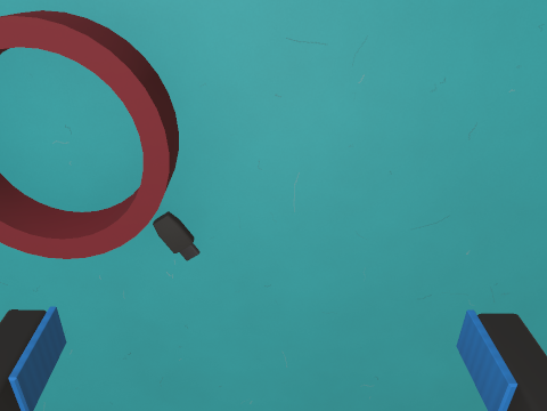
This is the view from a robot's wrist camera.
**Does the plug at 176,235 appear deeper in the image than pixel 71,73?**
yes

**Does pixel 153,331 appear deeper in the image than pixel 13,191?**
yes

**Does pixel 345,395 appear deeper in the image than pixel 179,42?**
yes

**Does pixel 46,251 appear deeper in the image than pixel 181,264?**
no

